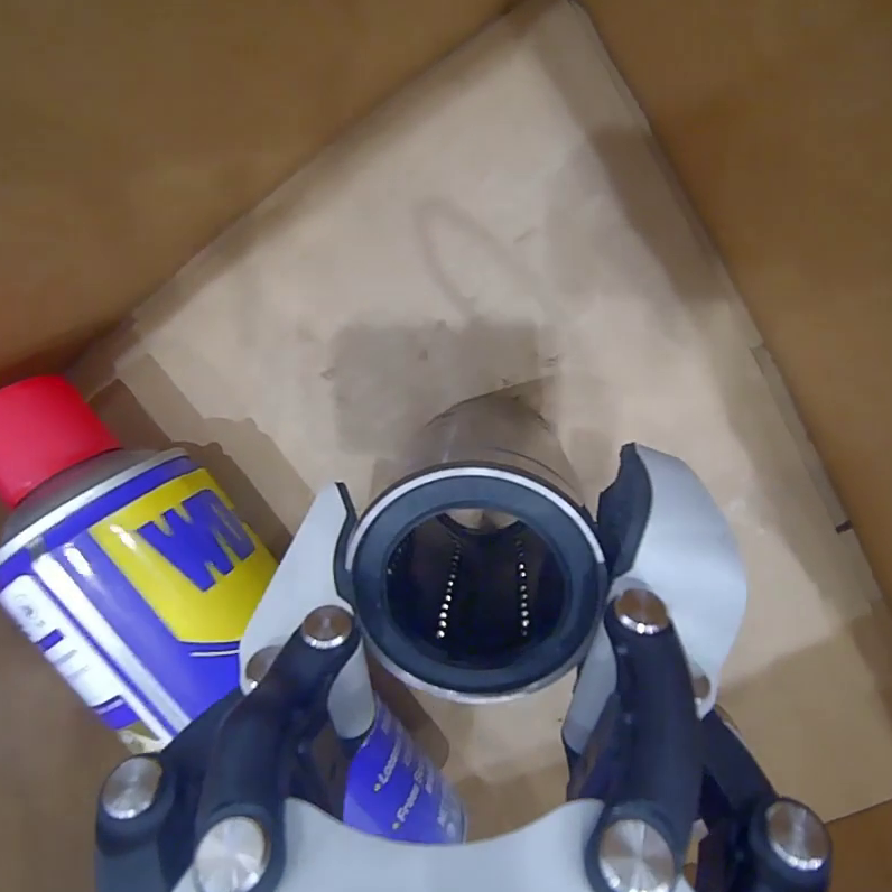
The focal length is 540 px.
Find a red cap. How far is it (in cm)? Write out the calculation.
Location: (31, 430)
Endpoints: (7, 386), (56, 473)
Apparent size = √((56 - 7)² + (473 - 386)²) = 100 px
True size ≈ 2.6 cm
Distance = focal length · true size / apparent size = 540 · 2.6 / 100 = 14.0 cm
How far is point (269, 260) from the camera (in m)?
0.158
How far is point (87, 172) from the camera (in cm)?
9.9
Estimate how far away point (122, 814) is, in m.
0.069
